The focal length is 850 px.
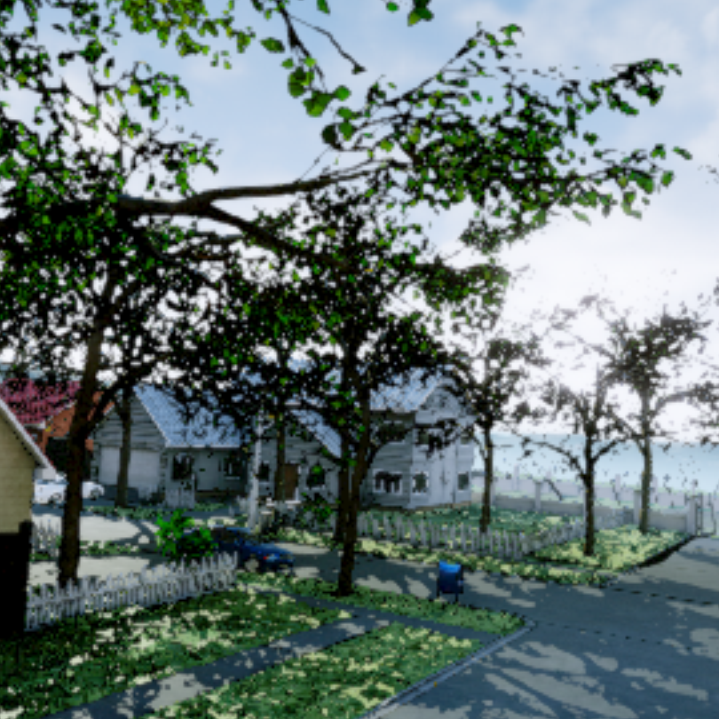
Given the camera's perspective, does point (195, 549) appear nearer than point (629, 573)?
Yes

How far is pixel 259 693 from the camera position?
54.0ft

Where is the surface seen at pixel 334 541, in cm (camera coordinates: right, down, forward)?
(-112, 831, 3853)

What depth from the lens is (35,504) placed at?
4609 cm

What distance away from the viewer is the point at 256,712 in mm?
15481

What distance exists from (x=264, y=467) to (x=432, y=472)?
10.6m

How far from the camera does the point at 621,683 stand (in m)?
19.3

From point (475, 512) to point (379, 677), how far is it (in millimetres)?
36897

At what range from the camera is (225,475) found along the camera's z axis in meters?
54.8

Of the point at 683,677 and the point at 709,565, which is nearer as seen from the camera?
the point at 683,677

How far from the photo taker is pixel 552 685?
18.8 meters

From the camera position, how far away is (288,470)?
170ft

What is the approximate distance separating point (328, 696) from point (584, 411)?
86.1 feet

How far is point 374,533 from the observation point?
41.0 metres

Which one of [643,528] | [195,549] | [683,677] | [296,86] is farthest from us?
[643,528]

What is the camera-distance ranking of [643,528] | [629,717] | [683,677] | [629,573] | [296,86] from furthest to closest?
[643,528] > [629,573] > [683,677] > [629,717] > [296,86]

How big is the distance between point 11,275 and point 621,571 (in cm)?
3111

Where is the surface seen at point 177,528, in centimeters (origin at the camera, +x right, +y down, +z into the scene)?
(-528, 494, 2475)

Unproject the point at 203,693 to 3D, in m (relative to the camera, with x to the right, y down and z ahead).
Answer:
(-2.98, 6.44, 16.35)

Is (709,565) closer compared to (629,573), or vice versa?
(629,573)

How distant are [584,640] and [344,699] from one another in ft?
30.0

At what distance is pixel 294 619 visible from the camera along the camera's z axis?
22.5 metres

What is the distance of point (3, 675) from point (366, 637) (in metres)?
8.75
